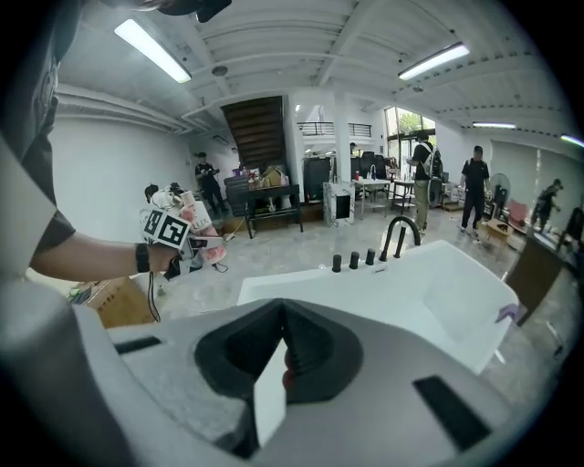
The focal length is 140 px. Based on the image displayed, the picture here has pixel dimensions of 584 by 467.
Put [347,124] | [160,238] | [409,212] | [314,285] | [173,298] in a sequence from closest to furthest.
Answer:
[160,238], [314,285], [173,298], [347,124], [409,212]

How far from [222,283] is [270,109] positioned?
3494 millimetres

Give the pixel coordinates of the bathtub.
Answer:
(438,274)

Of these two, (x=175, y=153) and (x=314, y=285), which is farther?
(x=175, y=153)

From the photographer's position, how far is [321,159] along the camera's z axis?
2.603 m

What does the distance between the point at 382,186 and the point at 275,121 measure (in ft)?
9.714

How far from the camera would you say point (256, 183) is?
2.564 metres

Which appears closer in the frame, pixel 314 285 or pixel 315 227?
pixel 314 285

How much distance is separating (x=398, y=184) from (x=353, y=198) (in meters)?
1.553

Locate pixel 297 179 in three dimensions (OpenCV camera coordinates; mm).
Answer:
(244, -1112, 2762)

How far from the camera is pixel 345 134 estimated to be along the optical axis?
87.27 inches

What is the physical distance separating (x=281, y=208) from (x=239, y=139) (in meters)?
2.218

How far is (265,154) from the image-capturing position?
3.768m

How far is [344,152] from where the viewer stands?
2350 mm

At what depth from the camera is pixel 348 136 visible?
2.231 meters

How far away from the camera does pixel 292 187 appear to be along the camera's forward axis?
212.5 cm

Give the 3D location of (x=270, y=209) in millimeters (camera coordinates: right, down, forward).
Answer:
(-302, -447, 2625)

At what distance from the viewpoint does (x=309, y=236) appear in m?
2.313
